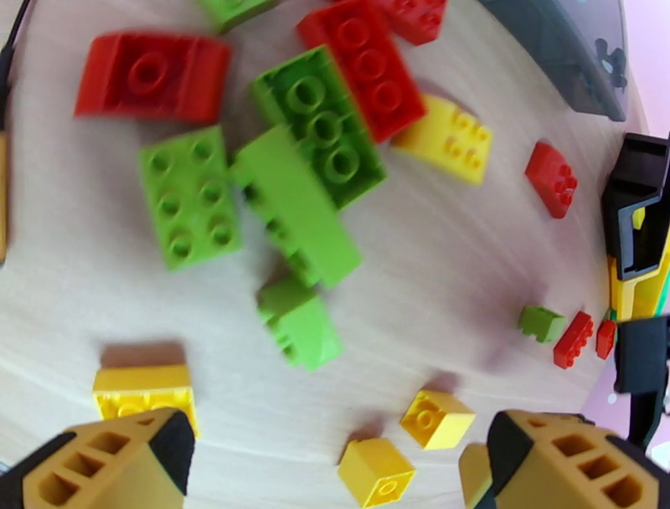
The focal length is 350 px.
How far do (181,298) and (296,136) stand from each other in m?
0.085

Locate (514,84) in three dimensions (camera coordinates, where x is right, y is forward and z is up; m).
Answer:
(0.125, 0.198, 0.125)

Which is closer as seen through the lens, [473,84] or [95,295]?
[95,295]

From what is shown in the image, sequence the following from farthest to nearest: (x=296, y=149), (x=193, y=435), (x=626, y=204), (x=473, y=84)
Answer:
1. (x=626, y=204)
2. (x=473, y=84)
3. (x=296, y=149)
4. (x=193, y=435)

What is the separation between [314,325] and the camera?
14.1cm

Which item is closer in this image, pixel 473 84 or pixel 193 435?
pixel 193 435

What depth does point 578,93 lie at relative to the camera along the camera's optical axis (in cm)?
19.9

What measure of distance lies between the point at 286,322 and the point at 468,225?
0.439 ft

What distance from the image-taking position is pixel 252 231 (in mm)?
152

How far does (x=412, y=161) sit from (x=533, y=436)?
5.73 inches

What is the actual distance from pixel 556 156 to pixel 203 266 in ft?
0.804

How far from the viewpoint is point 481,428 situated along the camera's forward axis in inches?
11.68

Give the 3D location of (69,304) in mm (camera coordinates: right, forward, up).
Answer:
(-119, 120, -19)

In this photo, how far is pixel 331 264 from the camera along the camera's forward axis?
13.7 cm

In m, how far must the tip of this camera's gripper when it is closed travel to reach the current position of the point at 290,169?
0.088

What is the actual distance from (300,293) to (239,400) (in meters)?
0.075

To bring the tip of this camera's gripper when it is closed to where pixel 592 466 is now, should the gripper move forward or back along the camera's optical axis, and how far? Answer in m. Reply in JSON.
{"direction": "back", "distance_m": 0.034}

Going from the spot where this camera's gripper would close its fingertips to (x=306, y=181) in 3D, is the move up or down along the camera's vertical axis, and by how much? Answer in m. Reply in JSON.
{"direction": "up", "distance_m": 0.077}

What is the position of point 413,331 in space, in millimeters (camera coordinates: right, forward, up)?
(47, 211, -43)

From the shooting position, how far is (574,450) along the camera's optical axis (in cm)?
6.6

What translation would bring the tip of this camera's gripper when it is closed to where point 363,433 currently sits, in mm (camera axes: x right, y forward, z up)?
(16, 129, -68)

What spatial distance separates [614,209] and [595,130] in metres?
0.086

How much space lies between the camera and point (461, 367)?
24.7cm

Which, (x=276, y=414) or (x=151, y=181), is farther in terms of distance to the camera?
(x=276, y=414)

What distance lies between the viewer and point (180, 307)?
145 mm

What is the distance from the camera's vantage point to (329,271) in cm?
13.8

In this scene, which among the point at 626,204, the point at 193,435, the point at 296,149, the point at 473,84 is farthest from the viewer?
the point at 626,204
